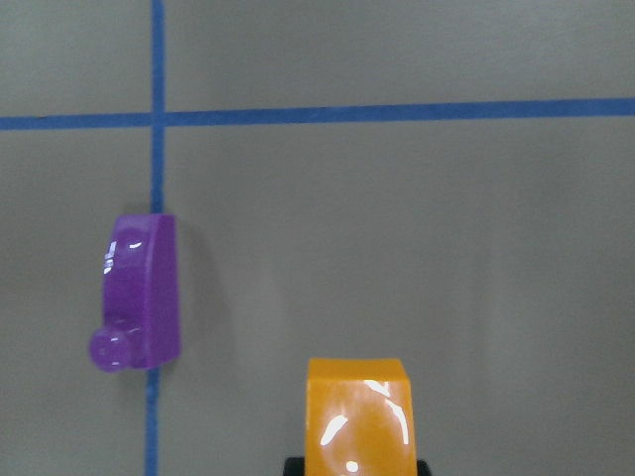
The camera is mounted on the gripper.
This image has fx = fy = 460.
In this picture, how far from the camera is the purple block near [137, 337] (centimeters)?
27.4 cm
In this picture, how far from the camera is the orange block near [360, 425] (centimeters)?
13.4 cm
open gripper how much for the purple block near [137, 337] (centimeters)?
4.5 cm
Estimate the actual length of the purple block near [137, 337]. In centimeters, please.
9.5 cm
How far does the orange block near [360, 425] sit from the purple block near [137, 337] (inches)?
7.3 in
